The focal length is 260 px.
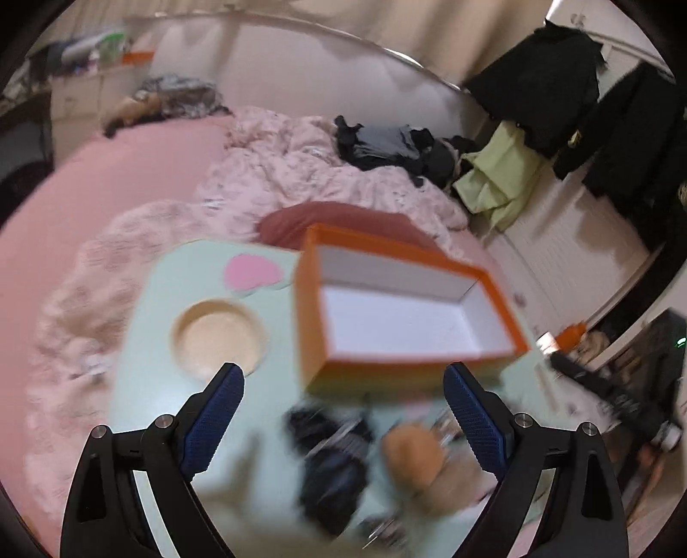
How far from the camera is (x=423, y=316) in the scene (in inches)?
11.15

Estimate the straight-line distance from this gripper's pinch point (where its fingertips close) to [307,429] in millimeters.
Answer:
54

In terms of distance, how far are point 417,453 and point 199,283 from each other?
0.212 meters

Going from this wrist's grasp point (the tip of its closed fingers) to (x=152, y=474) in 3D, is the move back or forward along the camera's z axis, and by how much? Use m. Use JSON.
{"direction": "back", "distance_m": 0.090}

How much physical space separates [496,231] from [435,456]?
1.085 meters

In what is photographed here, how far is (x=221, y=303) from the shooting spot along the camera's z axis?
0.200 meters

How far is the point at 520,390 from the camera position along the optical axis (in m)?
0.264

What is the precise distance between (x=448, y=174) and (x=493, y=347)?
0.973m

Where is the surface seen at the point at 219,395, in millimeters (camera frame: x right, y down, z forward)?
(-45, 38, 82)

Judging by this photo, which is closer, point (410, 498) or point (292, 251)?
point (410, 498)

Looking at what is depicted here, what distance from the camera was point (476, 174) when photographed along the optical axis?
3.053 feet

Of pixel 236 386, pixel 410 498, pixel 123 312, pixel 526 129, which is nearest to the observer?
pixel 236 386

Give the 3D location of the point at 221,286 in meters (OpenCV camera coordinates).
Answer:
(-0.104, -0.004, 0.209)

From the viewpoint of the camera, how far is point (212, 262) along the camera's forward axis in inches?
8.71

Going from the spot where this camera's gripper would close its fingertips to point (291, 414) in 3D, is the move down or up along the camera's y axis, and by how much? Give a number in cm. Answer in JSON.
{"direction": "down", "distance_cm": 4.6}

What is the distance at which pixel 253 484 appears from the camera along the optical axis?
121 mm

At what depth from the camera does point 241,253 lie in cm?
24.2

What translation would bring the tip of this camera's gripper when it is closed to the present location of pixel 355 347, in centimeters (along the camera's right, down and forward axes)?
(1.0, 1.4, 9.6)

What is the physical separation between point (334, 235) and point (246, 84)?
1118 millimetres

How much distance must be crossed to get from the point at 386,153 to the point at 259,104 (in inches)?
23.96

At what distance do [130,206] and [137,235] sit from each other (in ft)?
0.970

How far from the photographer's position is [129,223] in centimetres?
21.3

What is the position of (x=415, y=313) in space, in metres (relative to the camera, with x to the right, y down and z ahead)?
(0.079, 0.024, 0.281)

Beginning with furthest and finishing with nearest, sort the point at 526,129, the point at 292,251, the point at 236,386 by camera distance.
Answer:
the point at 526,129
the point at 292,251
the point at 236,386

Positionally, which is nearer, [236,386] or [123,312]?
[236,386]

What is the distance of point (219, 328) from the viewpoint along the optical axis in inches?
7.62
